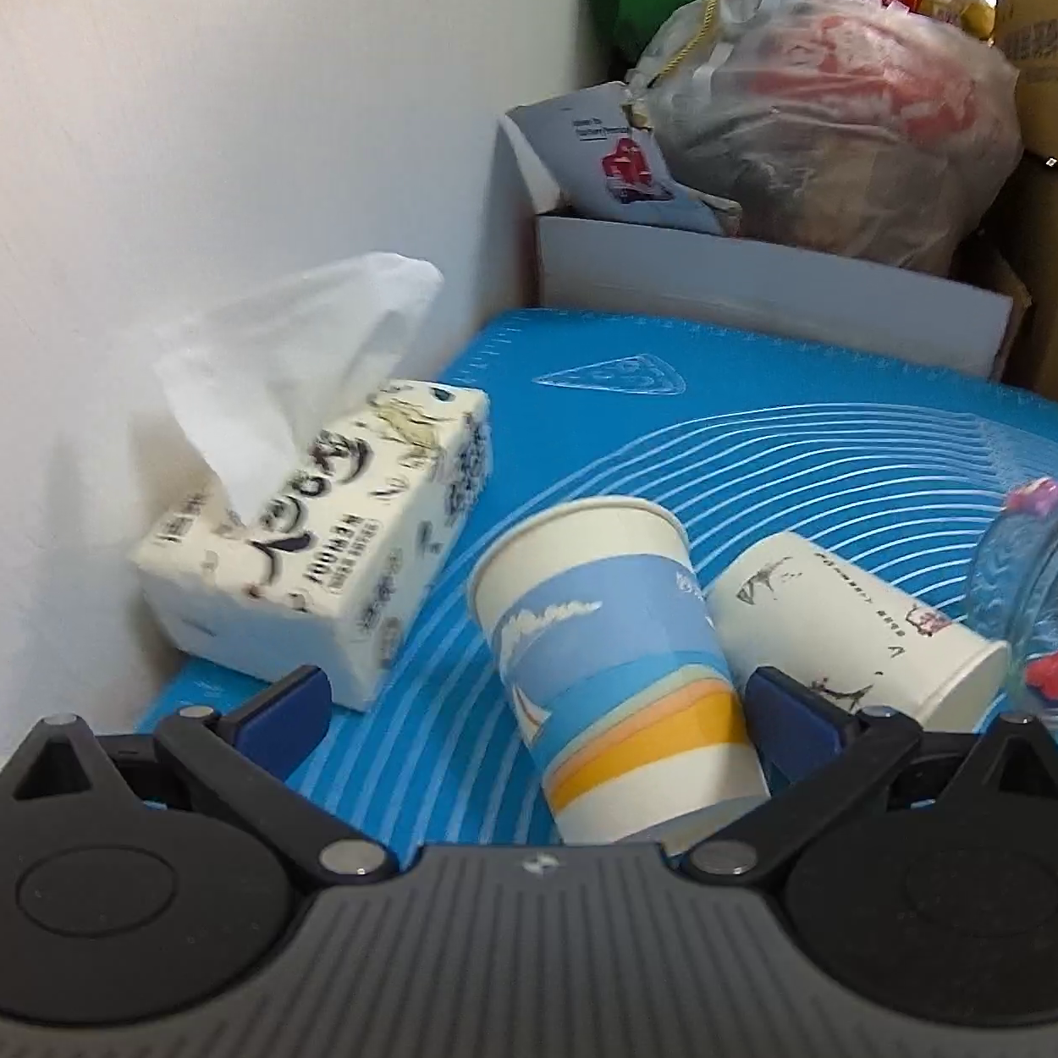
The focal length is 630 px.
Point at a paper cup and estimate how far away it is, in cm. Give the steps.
Location: (588, 603)
Opposite edges: (515, 713), (719, 646)
Apparent span = √((719 − 515)² + (713 − 646)²) = 215 px
True span ≈ 5.4 cm
Depth = focal length × true span ÷ apparent span = 630 × 5.4 ÷ 215 = 15.8 cm
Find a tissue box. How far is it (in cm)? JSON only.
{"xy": [325, 583], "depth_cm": 17.4}
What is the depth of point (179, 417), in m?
0.175
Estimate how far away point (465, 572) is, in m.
0.251
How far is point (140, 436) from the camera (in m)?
0.197
